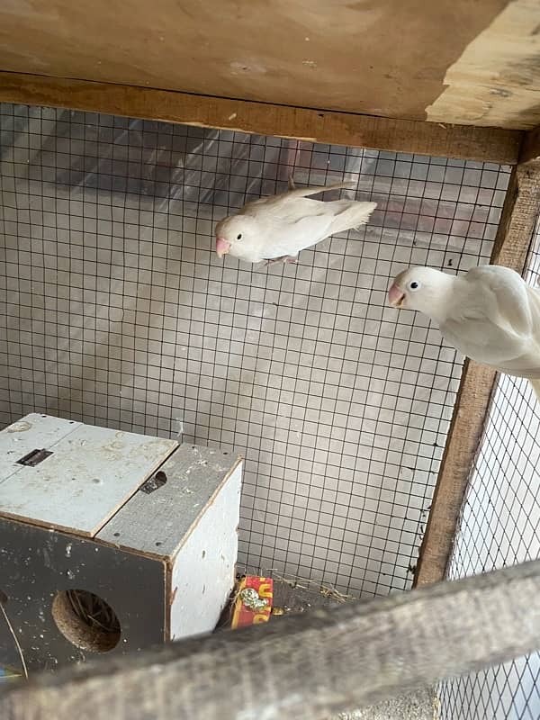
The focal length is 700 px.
Query: I want to know how far the white painted wood panel at (206, 564) is from the camera. Answer in cm. Return JSON.
Result: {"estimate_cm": 65.9}
Query: The white lovebird at (286, 224): how long? Answer in cm. Return JSON.
Result: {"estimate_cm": 14.4}
Query: Along its longest axis, how long is the white painted wood panel at (206, 564)? Answer in cm. Return JSON.
Result: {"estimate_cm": 17.0}
